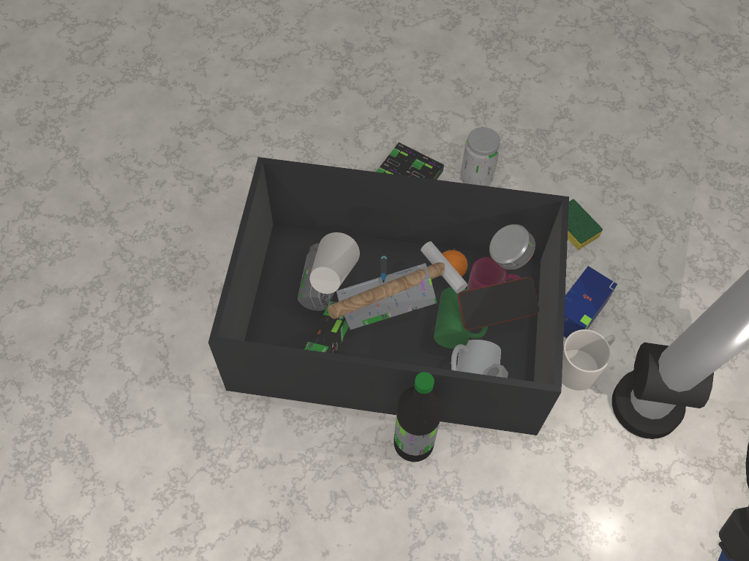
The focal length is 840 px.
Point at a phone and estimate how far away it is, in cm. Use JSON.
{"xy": [498, 303], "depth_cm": 157.5}
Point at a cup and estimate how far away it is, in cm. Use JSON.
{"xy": [333, 261], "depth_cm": 154.7}
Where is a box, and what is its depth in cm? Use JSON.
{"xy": [391, 302], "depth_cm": 156.0}
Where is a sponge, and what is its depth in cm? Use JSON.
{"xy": [581, 226], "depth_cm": 177.7}
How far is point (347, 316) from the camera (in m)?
1.56
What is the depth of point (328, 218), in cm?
174.9
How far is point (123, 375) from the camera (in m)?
1.63
